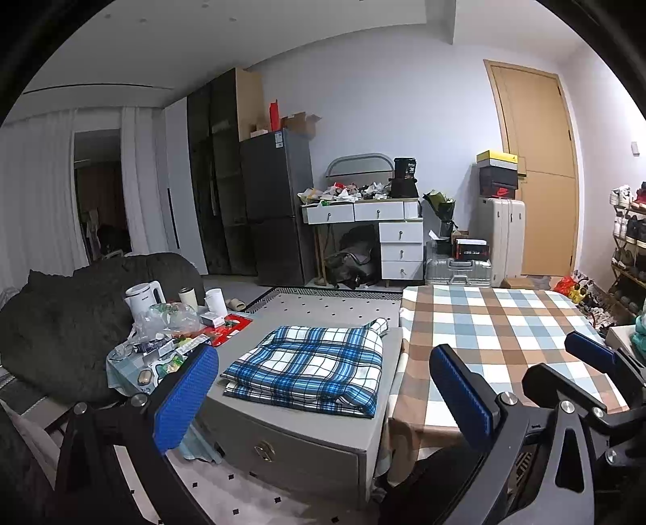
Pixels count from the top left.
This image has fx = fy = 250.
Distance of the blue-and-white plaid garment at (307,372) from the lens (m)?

The blue-and-white plaid garment at (307,372) sits about 0.359 meters away.

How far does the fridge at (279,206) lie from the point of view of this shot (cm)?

Looks like 178.3 centimeters.

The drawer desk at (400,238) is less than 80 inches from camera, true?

yes

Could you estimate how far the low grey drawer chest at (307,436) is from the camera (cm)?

Around 28.4 centimeters.

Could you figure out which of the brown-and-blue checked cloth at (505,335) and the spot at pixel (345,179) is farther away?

That would be the spot at pixel (345,179).

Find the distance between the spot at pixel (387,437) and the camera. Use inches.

The camera is 12.5 inches from the spot at pixel (387,437).

